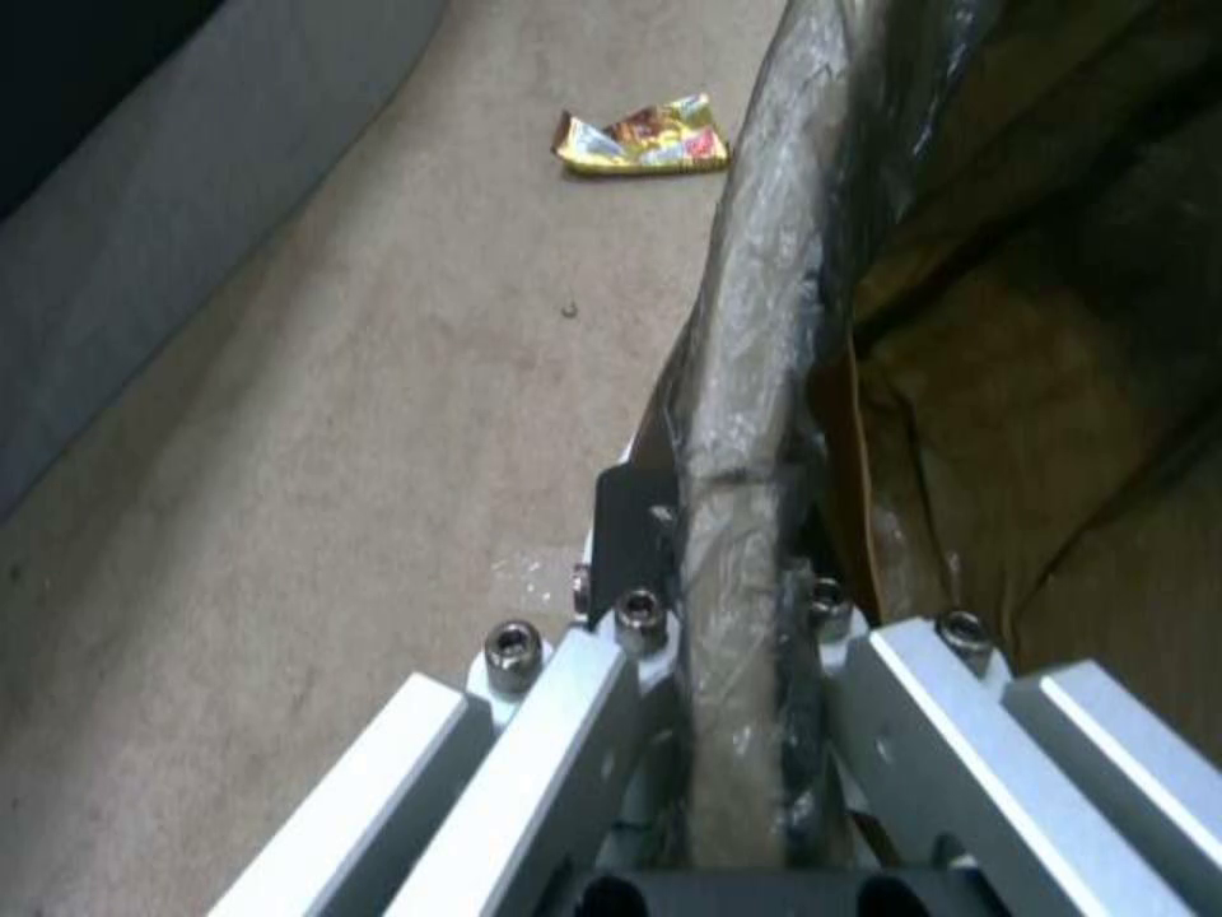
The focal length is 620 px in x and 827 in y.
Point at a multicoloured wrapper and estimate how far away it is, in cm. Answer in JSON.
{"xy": [663, 138], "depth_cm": 71.6}
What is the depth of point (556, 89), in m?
0.824
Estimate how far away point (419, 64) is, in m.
0.896
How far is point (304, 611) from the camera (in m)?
0.510
